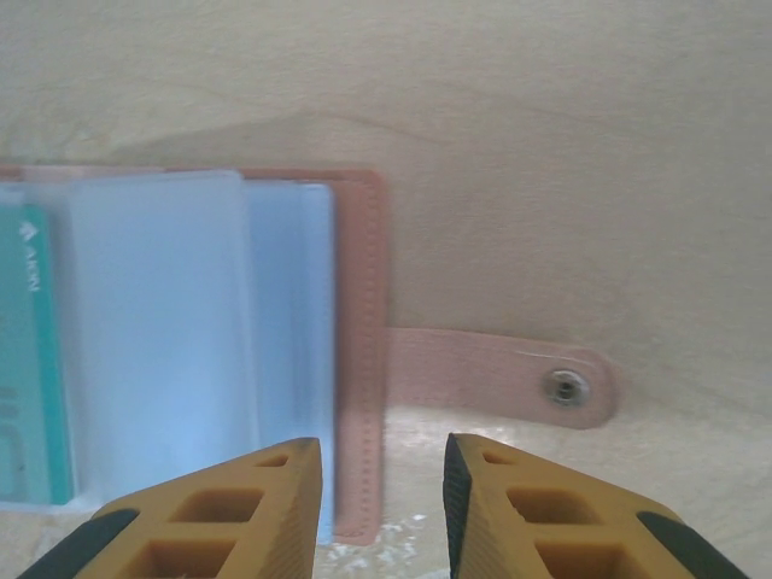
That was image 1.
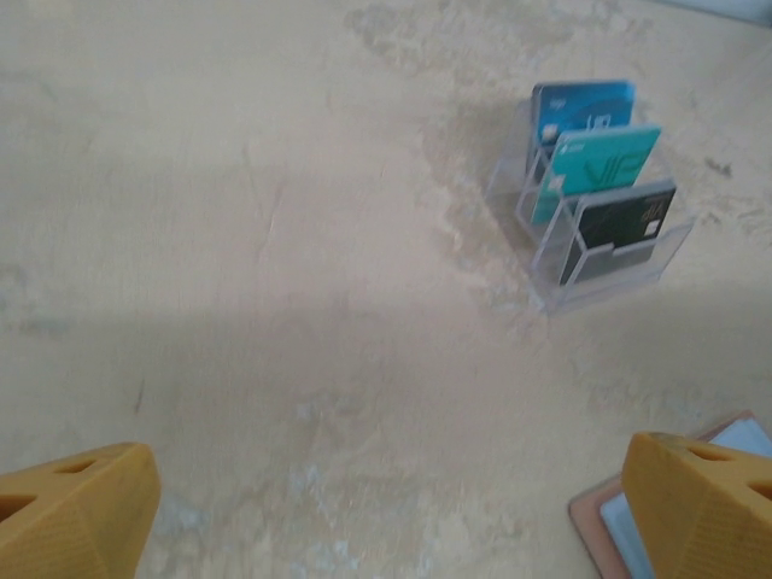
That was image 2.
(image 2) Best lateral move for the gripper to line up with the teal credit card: right.
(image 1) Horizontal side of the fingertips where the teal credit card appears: left
